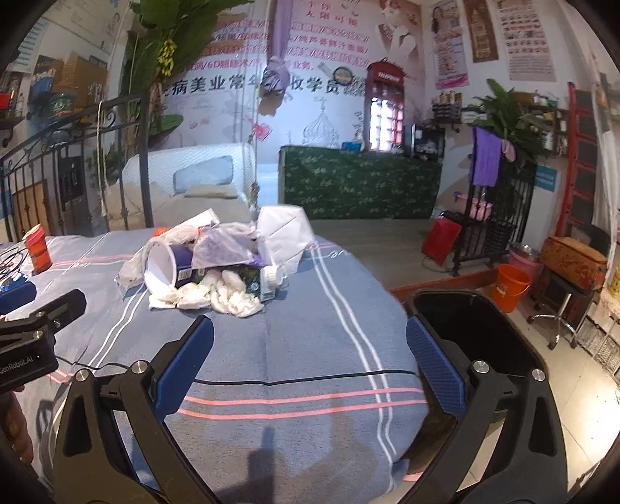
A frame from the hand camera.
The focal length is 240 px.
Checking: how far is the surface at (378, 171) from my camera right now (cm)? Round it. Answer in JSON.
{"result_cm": 237}
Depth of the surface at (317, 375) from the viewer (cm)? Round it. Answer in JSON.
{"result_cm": 20}
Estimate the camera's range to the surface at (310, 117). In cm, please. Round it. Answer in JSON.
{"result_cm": 239}
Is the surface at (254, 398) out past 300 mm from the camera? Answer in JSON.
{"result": false}
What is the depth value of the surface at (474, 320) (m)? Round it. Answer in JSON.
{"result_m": 0.40}
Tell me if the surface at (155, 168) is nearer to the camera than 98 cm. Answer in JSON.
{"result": false}
